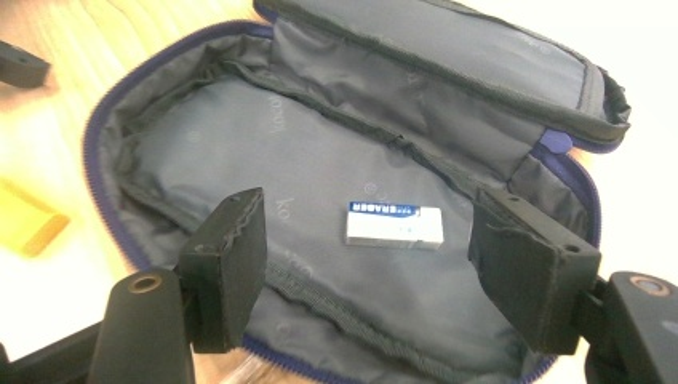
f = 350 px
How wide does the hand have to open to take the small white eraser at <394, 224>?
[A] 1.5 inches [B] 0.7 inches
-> [B] 0.7 inches
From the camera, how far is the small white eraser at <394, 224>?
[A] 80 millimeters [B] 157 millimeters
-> [B] 157 millimeters
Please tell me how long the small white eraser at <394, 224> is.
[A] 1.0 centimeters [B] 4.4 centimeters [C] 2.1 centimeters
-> [B] 4.4 centimeters
